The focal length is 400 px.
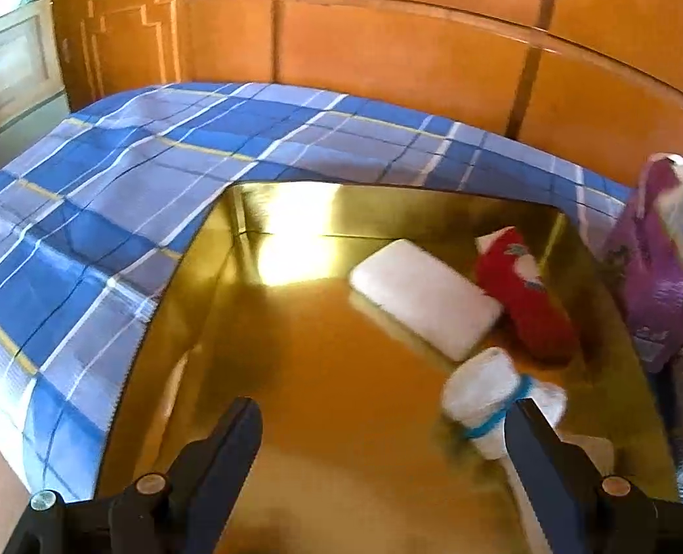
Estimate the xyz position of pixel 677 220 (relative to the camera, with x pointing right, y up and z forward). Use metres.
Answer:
(0.119, 0.022, 0.106)

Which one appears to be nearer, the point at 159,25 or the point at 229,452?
the point at 229,452

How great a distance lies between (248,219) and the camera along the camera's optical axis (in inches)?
13.02

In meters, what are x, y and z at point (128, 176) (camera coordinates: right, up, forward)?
(-0.247, 0.116, 0.408)

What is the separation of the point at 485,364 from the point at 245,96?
1.803 ft

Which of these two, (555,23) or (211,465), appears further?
(555,23)

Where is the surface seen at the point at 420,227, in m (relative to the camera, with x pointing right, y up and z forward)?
(0.064, 0.041, 0.325)

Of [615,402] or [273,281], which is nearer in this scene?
[615,402]

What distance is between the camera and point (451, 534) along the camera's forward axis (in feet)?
0.566

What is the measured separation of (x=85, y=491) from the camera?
0.604ft

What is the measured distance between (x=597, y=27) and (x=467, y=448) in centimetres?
50.4

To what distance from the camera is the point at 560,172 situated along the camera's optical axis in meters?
0.443

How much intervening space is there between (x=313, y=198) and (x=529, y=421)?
0.259m

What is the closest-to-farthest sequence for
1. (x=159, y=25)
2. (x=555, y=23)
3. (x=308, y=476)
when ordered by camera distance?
(x=308, y=476) < (x=555, y=23) < (x=159, y=25)

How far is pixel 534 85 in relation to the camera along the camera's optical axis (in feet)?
1.483

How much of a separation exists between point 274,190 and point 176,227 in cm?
10.5

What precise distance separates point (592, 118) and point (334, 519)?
547 mm

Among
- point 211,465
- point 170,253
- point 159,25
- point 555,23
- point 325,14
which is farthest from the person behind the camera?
point 159,25

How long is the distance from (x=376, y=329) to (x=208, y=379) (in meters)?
0.116

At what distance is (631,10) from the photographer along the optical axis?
317mm

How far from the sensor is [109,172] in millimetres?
417

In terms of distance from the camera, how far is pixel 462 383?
0.194 m

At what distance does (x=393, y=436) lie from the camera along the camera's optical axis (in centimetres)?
21.6
